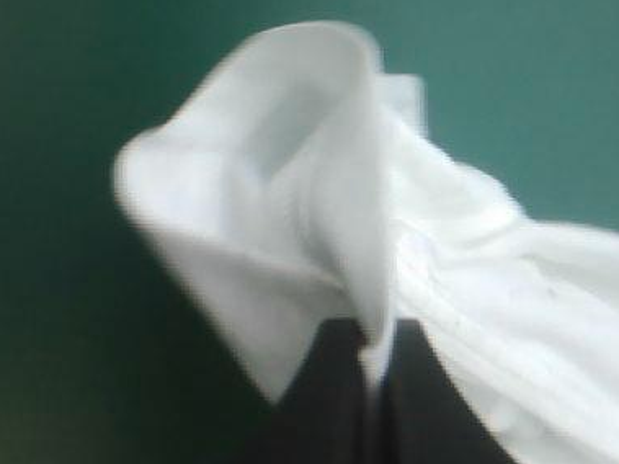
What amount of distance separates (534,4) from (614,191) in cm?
7.0

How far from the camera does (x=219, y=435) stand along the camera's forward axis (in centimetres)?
26.6

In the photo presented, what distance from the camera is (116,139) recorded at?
0.271m

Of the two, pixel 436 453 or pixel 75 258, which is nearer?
pixel 436 453

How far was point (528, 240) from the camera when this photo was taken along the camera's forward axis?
0.833ft

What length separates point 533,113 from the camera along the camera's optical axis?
26.9cm

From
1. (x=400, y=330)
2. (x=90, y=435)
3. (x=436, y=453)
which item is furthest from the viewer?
(x=90, y=435)

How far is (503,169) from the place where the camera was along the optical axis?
0.883ft

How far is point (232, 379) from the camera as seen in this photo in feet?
0.876

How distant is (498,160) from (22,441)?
0.178 m

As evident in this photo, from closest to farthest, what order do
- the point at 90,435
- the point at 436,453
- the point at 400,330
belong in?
1. the point at 436,453
2. the point at 400,330
3. the point at 90,435

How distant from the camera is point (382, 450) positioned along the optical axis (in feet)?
0.333

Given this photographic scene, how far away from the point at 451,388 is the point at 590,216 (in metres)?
0.191

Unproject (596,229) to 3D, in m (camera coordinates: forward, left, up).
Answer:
(0.264, -0.096, 0.001)

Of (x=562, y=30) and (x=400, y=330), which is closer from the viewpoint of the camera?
(x=400, y=330)

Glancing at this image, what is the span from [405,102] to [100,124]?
10.1 cm

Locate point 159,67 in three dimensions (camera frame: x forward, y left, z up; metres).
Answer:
(0.270, 0.050, 0.055)

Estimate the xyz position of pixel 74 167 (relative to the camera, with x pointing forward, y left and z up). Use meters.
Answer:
(0.271, 0.077, 0.021)

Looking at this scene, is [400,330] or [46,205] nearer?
[400,330]

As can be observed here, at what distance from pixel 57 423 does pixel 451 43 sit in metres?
0.177

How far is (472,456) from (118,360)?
0.202m

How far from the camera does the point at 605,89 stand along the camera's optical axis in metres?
0.269

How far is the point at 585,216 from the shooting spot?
26.9 centimetres
